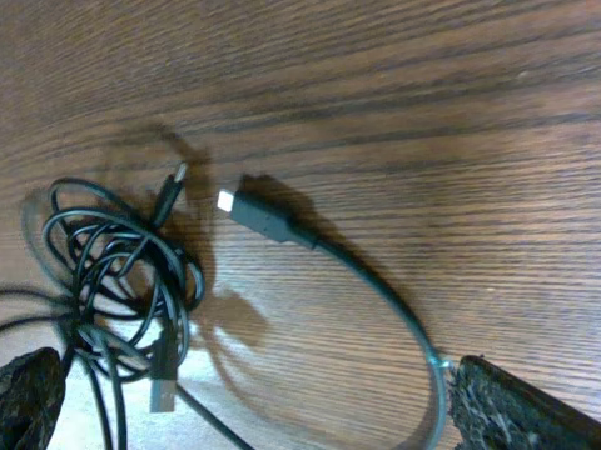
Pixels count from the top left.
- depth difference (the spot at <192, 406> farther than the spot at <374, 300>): 5 cm
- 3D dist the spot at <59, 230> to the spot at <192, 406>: 12 cm
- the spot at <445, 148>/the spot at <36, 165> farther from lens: the spot at <36, 165>
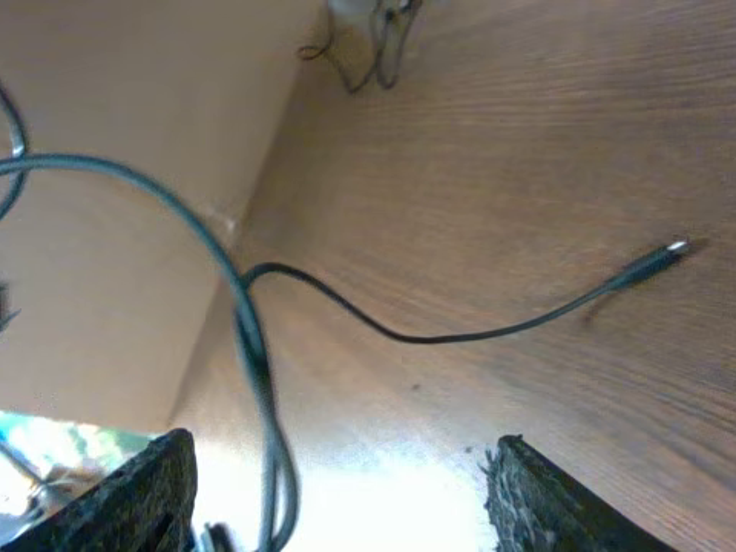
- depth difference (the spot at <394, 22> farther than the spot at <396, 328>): 18 cm
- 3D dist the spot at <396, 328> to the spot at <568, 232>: 16 cm
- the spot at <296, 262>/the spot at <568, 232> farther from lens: the spot at <296, 262>
